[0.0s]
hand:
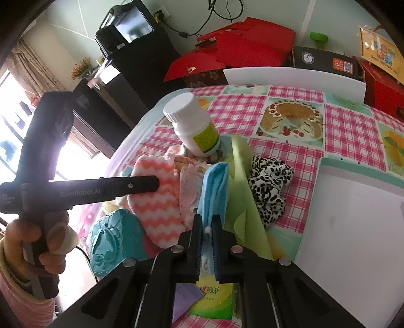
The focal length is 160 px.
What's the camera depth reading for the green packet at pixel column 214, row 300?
Around 12.0 centimetres.
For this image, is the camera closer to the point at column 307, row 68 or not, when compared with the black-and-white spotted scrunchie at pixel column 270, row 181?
No.
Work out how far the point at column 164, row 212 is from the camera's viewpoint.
Around 16.2 centimetres.
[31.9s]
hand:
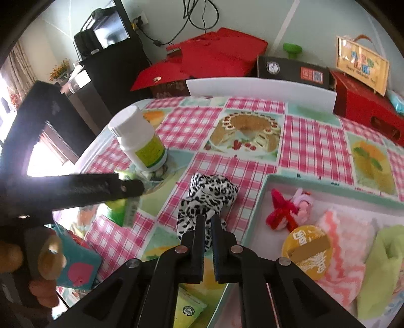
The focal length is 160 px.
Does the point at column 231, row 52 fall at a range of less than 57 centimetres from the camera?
Yes.
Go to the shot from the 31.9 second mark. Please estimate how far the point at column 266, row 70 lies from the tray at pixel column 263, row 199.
Around 30.4 centimetres.
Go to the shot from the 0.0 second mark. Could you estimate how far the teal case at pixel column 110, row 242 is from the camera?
Around 13.0 centimetres.
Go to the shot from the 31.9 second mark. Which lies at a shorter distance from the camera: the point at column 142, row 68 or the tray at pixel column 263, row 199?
The tray at pixel column 263, row 199.
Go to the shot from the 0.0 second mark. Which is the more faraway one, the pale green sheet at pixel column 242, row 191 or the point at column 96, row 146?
The point at column 96, row 146.
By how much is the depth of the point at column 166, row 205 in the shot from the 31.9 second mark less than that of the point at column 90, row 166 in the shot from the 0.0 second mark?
146.6 centimetres.
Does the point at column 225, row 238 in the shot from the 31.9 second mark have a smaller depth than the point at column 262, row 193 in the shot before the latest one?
Yes.
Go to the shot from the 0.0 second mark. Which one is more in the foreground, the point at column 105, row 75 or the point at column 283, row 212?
The point at column 283, row 212.
